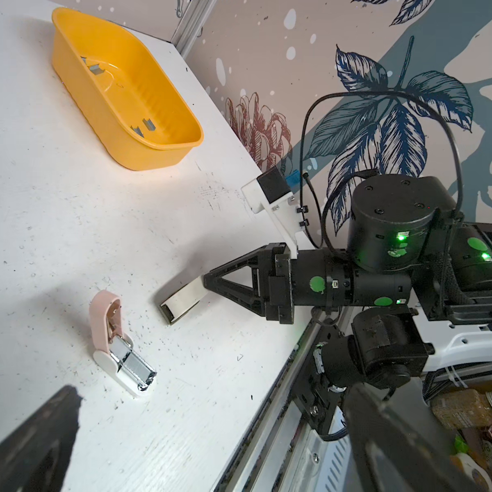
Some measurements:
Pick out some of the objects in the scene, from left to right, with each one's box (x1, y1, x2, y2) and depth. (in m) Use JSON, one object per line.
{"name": "yellow plastic bin", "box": [52, 8, 203, 171], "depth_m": 0.488}
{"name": "pink and white stapler", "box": [89, 290, 156, 396], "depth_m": 0.251}

